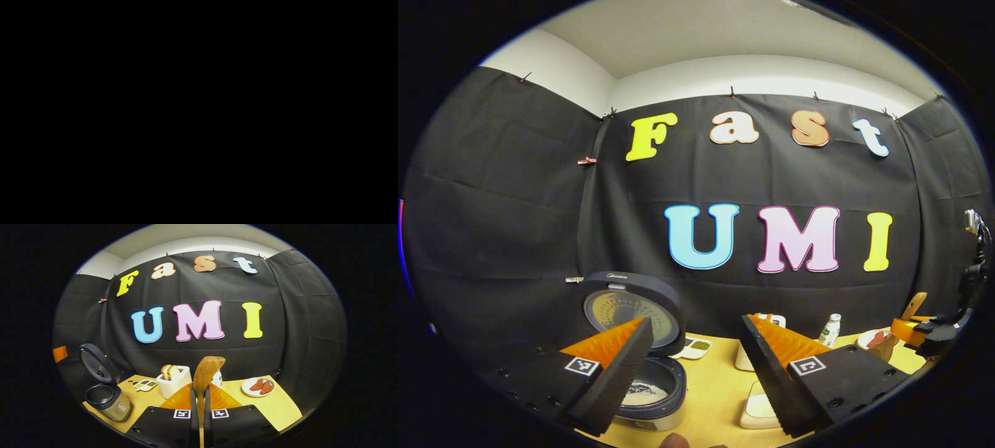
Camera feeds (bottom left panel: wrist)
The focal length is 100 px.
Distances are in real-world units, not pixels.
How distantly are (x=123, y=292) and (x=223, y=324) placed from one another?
1.00 meters

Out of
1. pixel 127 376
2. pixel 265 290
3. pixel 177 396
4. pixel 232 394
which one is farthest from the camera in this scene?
pixel 127 376

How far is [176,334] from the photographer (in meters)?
0.71

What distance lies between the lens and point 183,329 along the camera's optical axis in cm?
70.7

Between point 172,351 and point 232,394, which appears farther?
point 172,351

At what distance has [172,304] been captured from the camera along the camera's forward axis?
2.296ft

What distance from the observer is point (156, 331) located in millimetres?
720

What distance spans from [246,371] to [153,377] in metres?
0.79

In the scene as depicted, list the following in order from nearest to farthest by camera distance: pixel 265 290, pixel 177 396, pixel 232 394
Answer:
pixel 177 396
pixel 232 394
pixel 265 290

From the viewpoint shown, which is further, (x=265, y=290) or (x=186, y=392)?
(x=265, y=290)

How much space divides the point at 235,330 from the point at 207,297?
0.34m

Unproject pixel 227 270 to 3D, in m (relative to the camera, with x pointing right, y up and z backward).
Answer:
(0.251, 0.676, -0.651)

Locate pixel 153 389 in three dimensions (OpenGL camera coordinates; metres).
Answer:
(-0.309, -0.389, -0.533)

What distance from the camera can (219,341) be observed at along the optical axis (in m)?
0.69

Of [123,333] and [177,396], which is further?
[123,333]

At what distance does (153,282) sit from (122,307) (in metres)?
0.40

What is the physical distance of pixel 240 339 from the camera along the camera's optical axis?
2.212 ft

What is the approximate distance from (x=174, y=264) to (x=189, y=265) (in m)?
0.14

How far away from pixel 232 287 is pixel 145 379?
110.2 centimetres

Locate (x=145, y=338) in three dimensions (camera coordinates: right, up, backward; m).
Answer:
(-0.439, -0.007, -0.726)

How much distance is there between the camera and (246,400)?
35.7cm

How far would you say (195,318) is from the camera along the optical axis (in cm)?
69.4

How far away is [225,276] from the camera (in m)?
0.66
